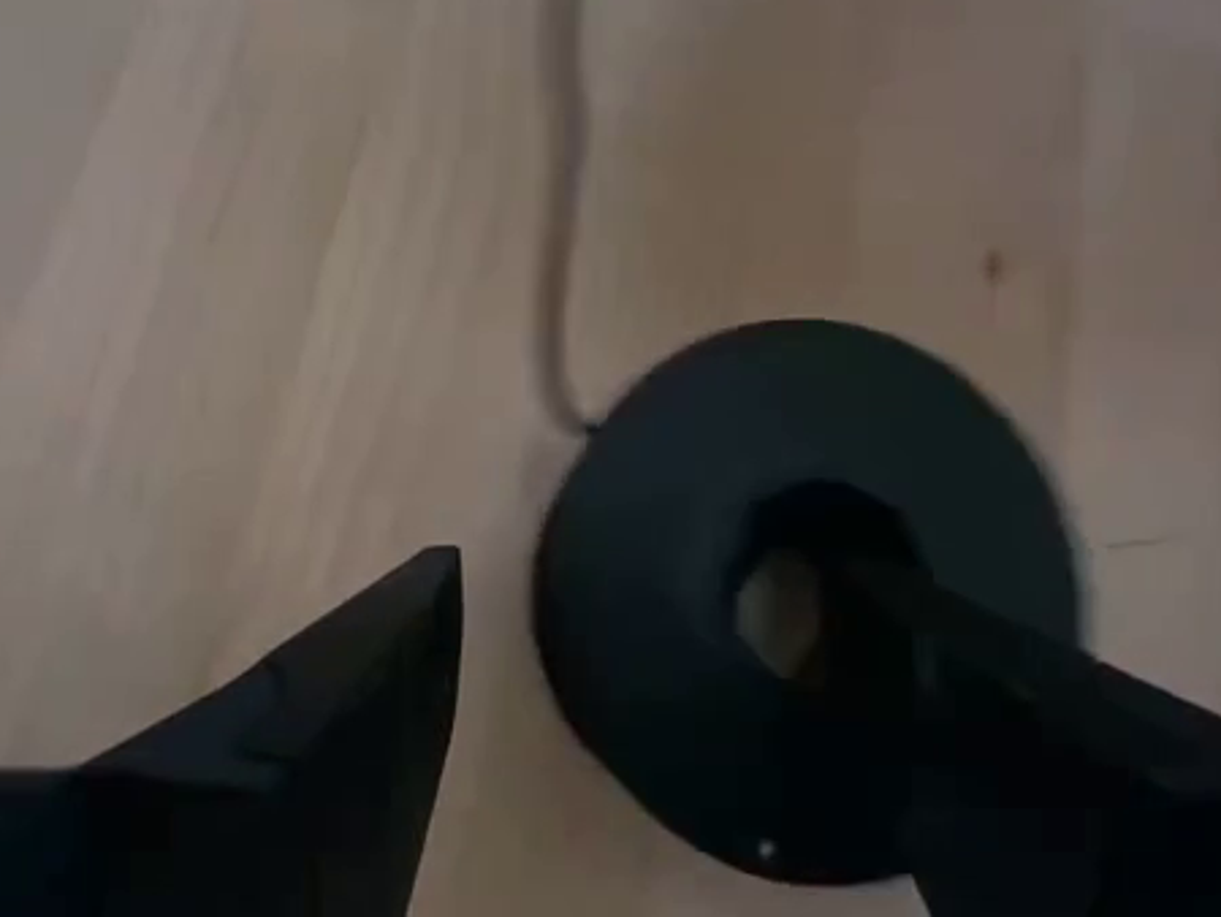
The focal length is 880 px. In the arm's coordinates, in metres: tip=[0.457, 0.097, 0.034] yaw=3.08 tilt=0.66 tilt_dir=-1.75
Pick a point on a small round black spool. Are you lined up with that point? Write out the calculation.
Small round black spool: at (801, 440)
Going straight down, the gripper lands at: (652, 588)
Offset right in the picture ~ 0.018 m
Offset up in the picture ~ 0.017 m
Picture right, in the arm's axes = (cos(yaw), sin(yaw)) = (cos(3.08), sin(3.08)) = (-0.998, 0.062)
Picture up, in the arm's axes = (-sin(yaw), cos(yaw)) = (-0.062, -0.998)
Move = offset right * picture right + offset up * picture up = 0.018 * (-0.998, 0.062) + 0.017 * (-0.062, -0.998) = (-0.019, -0.016) m
Target = tip + move = (0.457, 0.097) + (-0.019, -0.016) = (0.438, 0.081) m
Length of the move = sqrt((-0.019)**2 + (-0.016)**2) = 0.025 m
Lined up (within 0.02 m)? 0.025 >= 0.02, so no
